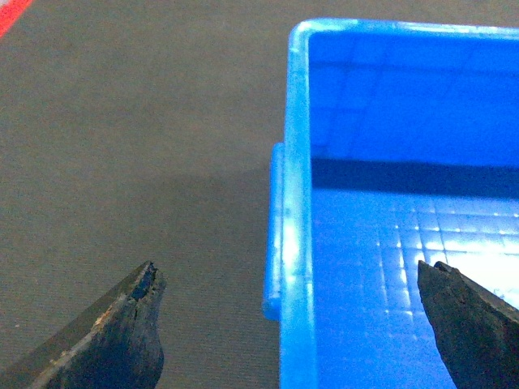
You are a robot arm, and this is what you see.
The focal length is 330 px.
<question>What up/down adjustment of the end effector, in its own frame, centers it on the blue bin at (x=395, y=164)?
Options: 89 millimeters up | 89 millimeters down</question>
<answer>89 millimeters down</answer>
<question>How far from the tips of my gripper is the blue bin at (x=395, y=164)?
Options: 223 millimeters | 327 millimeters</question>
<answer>327 millimeters</answer>
